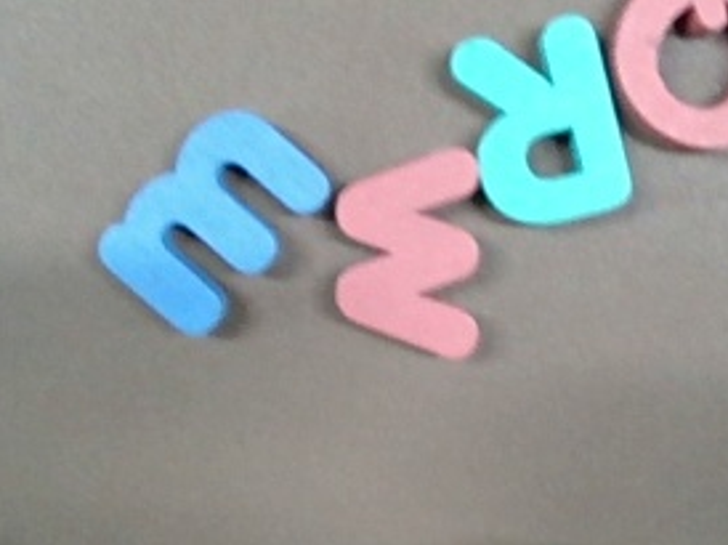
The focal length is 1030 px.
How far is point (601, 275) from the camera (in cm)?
18.6
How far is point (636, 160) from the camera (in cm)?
18.6
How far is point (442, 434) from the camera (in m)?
0.185
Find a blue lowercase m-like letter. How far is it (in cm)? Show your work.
Position in the image: (192, 200)
Edges: (144, 299), (285, 136)
Span in the image = sqrt((285 - 144)^2 + (299 - 136)^2) = 216 px
True span ≈ 3.6 cm
Depth = focal length * true span / span in the image = 1030 * 3.6 / 216 = 17.2 cm
